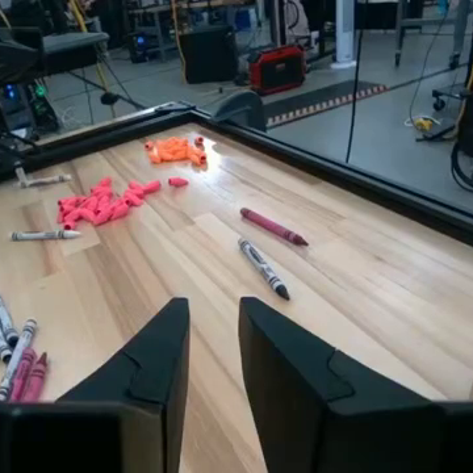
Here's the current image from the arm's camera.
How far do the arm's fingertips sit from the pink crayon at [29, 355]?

24.6 centimetres.

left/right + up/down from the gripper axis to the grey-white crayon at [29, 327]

Left by 12.8 centimetres, then down by 12.9 centimetres.

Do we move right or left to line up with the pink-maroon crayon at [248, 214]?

Right.

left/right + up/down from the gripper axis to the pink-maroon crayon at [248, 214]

Right by 6.2 centimetres, then down by 7.3 centimetres.

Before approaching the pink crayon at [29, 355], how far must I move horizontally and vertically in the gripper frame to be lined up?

Left by 12.0 centimetres, then down by 13.5 centimetres.

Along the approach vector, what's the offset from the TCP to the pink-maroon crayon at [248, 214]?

32.1 centimetres.

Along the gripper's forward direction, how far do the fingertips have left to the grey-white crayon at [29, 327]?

19.6 centimetres.

